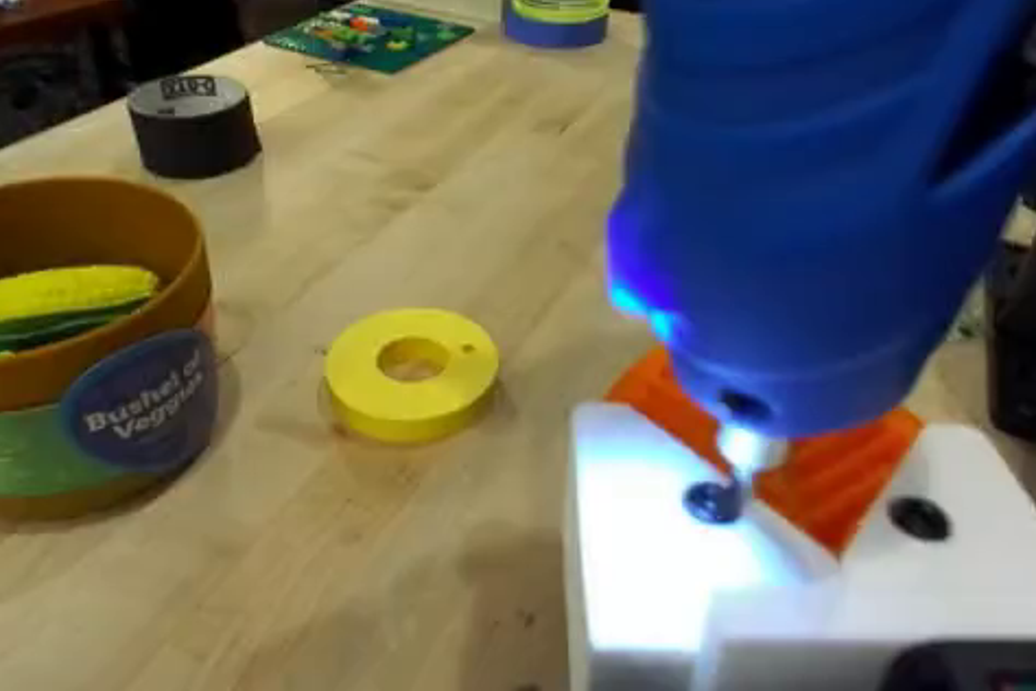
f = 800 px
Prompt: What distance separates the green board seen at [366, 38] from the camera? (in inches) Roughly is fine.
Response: Roughly 33 inches from the viewpoint.

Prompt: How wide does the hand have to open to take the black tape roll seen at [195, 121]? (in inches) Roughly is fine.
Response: It's about 3 inches across.

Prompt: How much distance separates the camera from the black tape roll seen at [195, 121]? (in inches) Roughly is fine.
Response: 22 inches from the camera.

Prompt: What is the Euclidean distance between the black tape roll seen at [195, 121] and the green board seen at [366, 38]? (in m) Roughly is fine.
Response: 0.31 metres

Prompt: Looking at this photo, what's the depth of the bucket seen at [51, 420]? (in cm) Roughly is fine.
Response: Looks like 30 centimetres.

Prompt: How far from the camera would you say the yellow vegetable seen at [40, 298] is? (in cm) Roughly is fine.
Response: Depth: 34 centimetres.

